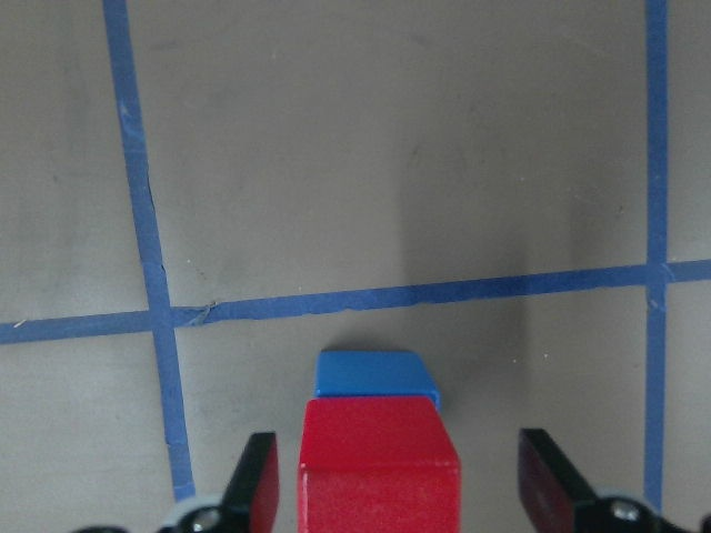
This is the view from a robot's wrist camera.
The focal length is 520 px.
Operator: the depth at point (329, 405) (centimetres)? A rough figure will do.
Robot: Approximately 19 centimetres.
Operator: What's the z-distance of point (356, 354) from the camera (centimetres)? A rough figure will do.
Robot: Close to 24 centimetres.
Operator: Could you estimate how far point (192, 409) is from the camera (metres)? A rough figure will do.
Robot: Point (192, 409) sits about 0.25 metres away.
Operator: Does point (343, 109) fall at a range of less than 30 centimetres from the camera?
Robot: yes
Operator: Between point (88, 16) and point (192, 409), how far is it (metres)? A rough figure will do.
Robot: I get 0.18 metres.
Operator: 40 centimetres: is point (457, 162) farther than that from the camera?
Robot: no
